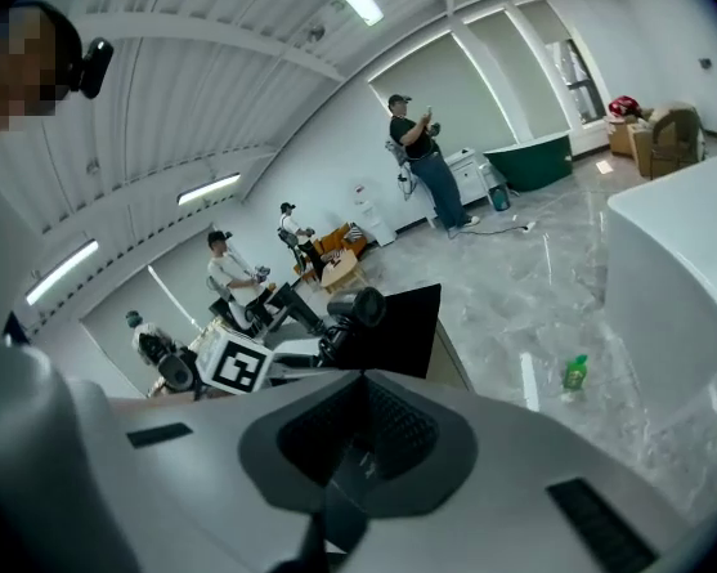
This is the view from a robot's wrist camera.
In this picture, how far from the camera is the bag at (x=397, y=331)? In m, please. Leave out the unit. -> 0.39
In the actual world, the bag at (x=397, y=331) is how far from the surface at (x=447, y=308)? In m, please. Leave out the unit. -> 1.24
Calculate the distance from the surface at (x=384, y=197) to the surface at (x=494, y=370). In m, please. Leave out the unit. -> 3.24
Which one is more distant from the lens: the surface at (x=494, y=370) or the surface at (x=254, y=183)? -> surface at (x=254, y=183)
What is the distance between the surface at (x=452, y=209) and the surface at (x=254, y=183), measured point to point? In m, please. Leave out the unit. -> 4.34
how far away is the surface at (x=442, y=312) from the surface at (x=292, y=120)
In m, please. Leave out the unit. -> 3.93
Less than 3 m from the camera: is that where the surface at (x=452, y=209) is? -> yes
